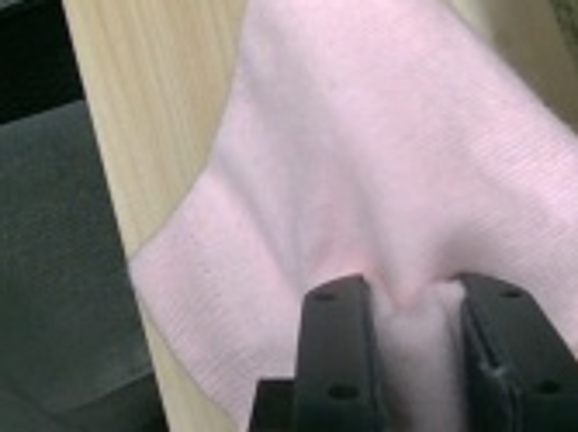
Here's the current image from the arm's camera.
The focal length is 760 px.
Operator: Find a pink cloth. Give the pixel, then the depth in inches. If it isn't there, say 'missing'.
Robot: (375,139), 3.9 inches
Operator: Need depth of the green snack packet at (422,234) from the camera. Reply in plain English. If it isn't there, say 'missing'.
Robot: missing
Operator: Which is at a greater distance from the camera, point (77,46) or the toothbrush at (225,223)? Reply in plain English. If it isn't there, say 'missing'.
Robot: missing
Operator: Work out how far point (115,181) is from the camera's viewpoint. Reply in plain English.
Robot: Point (115,181) has a depth from the camera of 11.3 inches.
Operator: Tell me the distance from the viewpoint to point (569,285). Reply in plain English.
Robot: The camera depth at point (569,285) is 3.6 inches.
